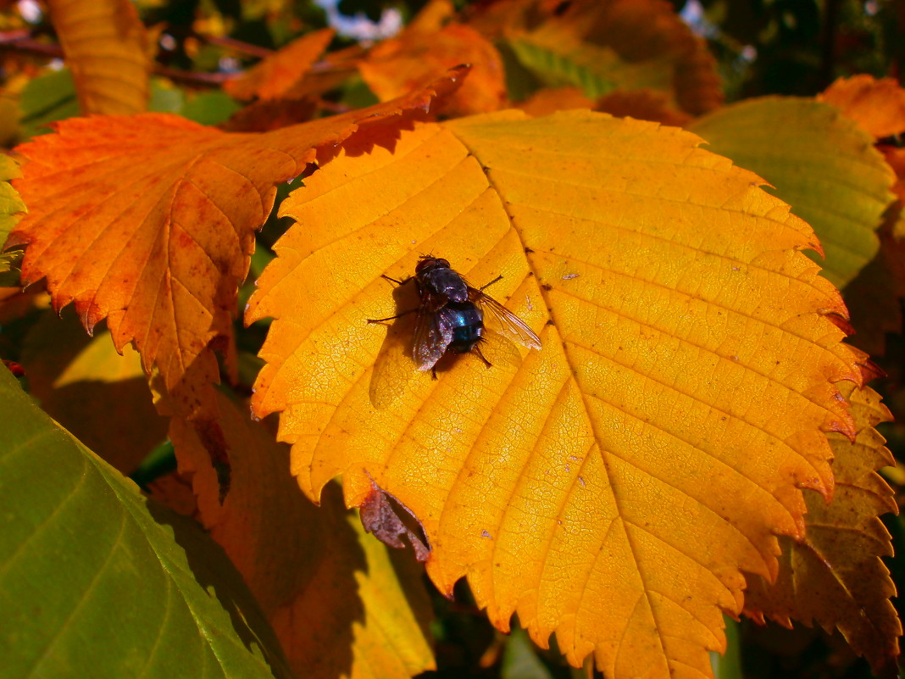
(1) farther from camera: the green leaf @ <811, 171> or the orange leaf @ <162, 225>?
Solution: the green leaf
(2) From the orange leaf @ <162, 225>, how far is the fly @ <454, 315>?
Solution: about 30 mm
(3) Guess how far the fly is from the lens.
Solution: about 101 mm
